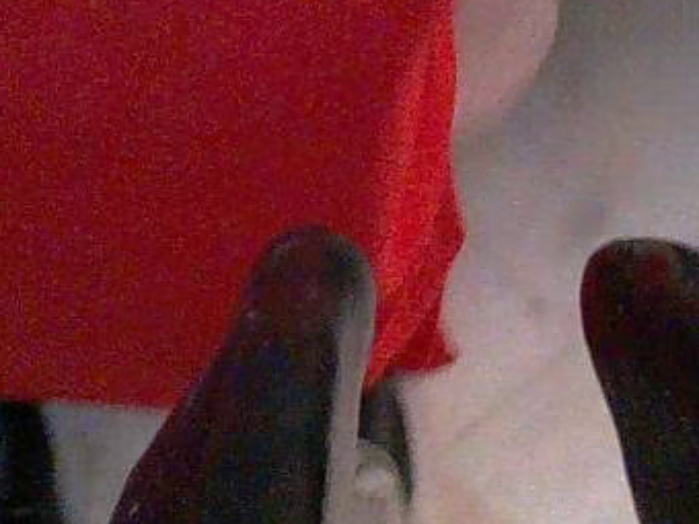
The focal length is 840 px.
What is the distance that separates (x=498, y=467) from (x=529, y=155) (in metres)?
0.234

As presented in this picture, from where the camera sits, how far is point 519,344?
62.0cm

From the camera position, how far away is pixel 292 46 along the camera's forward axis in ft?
0.530

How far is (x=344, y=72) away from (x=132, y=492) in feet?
0.389

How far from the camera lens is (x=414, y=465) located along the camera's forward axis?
624mm

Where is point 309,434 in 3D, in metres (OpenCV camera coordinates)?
(-0.003, 0.013, 0.064)

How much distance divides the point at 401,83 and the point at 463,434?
0.489m

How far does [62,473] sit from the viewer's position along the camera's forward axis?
0.656m

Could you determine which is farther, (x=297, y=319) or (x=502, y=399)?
(x=502, y=399)

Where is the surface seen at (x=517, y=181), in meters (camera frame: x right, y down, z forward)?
(0.126, -0.061, 0.620)

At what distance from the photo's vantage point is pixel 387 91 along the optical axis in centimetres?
17.0

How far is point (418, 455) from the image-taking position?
62.5cm

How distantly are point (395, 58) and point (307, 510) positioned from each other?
0.119 meters

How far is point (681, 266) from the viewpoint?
8.4 centimetres

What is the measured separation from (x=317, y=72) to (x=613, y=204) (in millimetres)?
494

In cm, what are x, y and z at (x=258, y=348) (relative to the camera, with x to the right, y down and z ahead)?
(-0.8, 0.7, 7.0)

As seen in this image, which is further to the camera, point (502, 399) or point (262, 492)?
point (502, 399)

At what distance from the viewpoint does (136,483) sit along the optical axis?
0.207ft

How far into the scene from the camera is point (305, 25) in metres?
0.158

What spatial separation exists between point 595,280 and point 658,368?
0.074 ft
